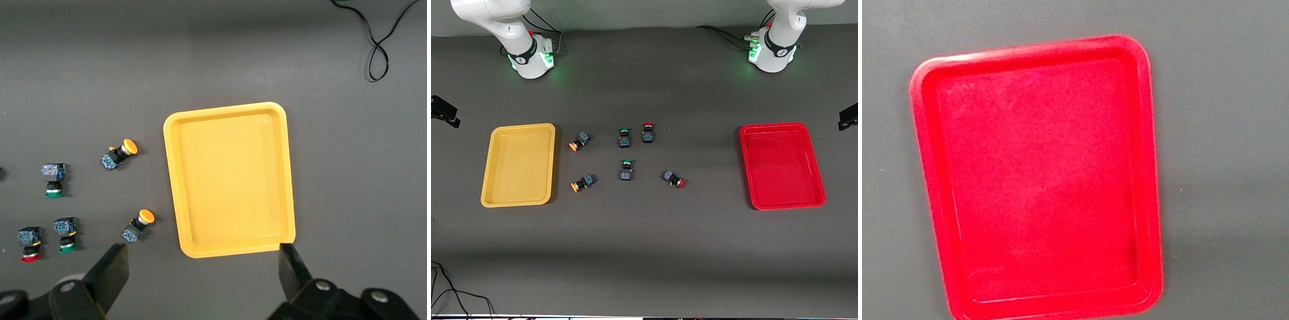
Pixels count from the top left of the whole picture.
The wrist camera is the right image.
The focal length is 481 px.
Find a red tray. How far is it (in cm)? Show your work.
Pixel: (928, 198)
Edge pixels: (929, 199), (1157, 170)
Span in the image = √((1157 − 929)² + (199 − 170)²) = 230 px
Real span ≈ 26.8 cm
Depth = focal length × real span ÷ span in the image = 481 × 26.8 ÷ 230 = 56.0 cm
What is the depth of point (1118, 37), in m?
0.522
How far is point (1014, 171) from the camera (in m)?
0.577
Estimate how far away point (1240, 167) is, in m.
0.579
